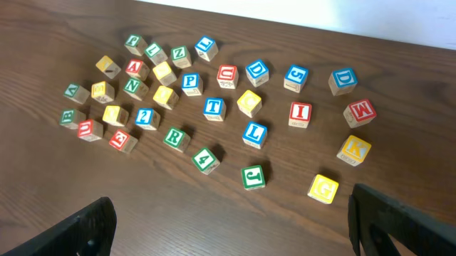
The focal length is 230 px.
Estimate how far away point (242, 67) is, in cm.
43.9
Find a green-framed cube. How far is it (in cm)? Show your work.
Location: (176, 139)
Endpoints: (167, 134), (188, 144)
Size in the image = √((188 - 167)² + (144 - 134)²) = 23 px
Actual size ≈ 4.0 cm
Depth = focal length · actual size / size in the image = 230 · 4.0 / 23 = 40.0 cm
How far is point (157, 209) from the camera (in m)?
0.380
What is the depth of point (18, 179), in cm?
45.6
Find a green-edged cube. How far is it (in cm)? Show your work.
Location: (254, 180)
Endpoints: (250, 166), (255, 188)
Size in the image = √((255 - 250)² + (188 - 166)²) = 23 px
Actual size ≈ 3.2 cm
Depth = focal length · actual size / size in the image = 230 · 3.2 / 23 = 32.0 cm
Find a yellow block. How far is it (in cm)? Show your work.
Location: (323, 188)
Endpoints: (318, 200), (328, 178)
Size in the image = √((328 - 318)² + (200 - 178)²) = 24 px
Actual size ≈ 3.2 cm
Depth = focal length · actual size / size in the image = 230 · 3.2 / 24 = 30.7 cm
